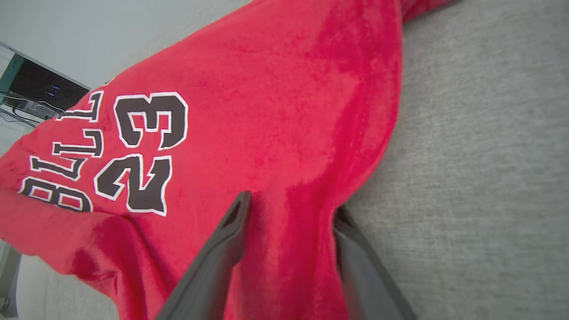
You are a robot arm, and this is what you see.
How far does the spot at (106,166) lie from the point of view of this shot?
roughly 17.4cm
Is the spot at (149,77) nearer the camera than the spot at (174,230), or is it the reverse?
the spot at (174,230)
If I'm looking through this camera, how far away is the spot at (146,145)?
roughly 15.6cm
Has the spot at (158,142) got more than 35cm of space between it and the camera? Reply YES or NO.
NO
How far apart, point to point, are the spot at (149,77) and the spot at (158,142)?
roughly 4.7cm
Tell me the distance from the viewpoint to the spot at (141,177).
roughly 15.5cm
